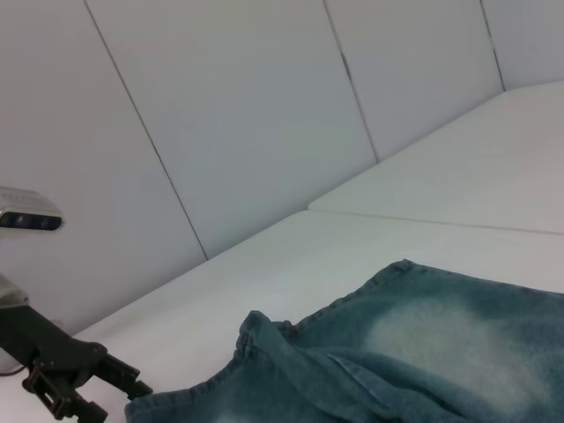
The camera sees the point at column 343, row 307 at a depth of 54.7 cm.
From where the picture was taken, the point at column 441, row 278 is about 51.7 cm away.
In this image, the depth of the point at column 374, row 87 is roughly 103.7 cm.
